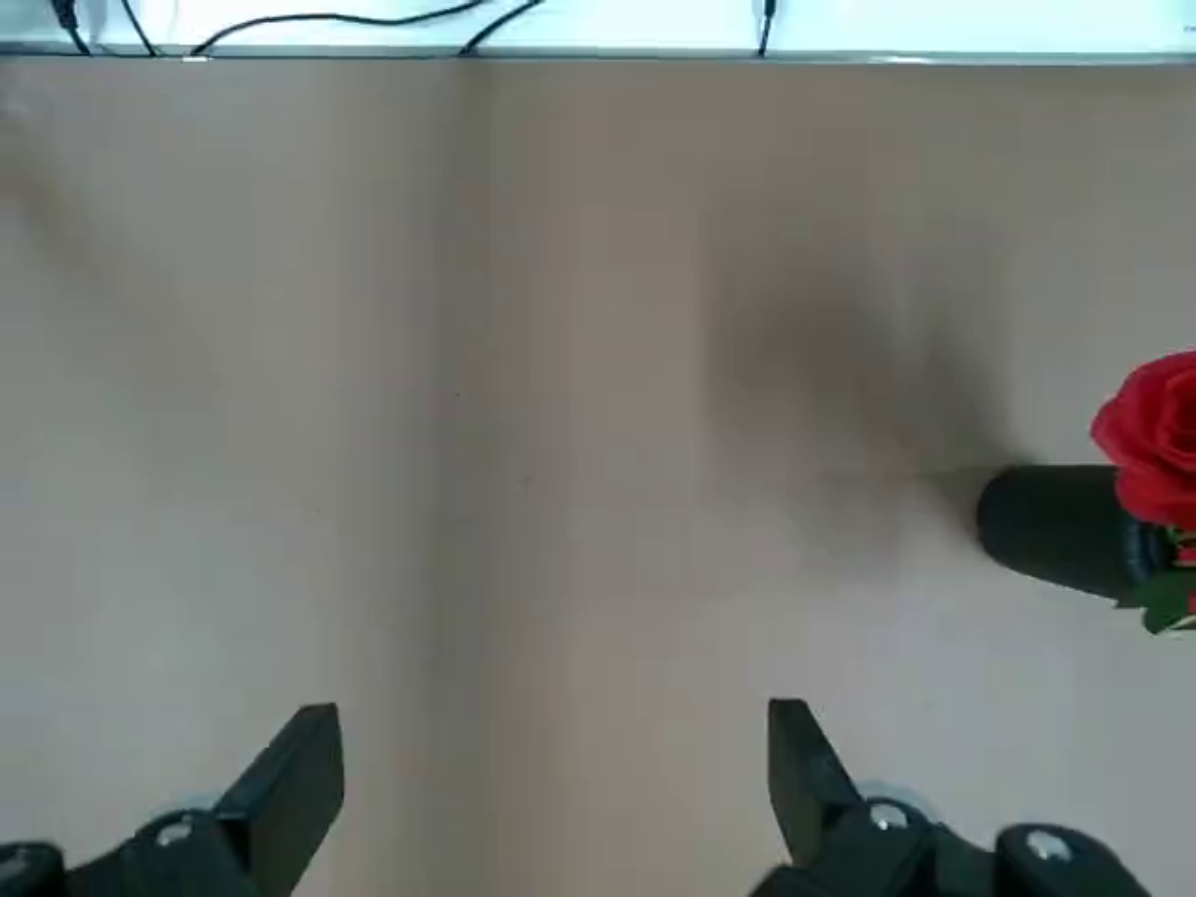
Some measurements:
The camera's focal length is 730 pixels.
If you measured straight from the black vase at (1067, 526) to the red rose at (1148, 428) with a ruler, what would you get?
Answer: ~0.202 metres
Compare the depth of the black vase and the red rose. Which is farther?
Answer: The black vase
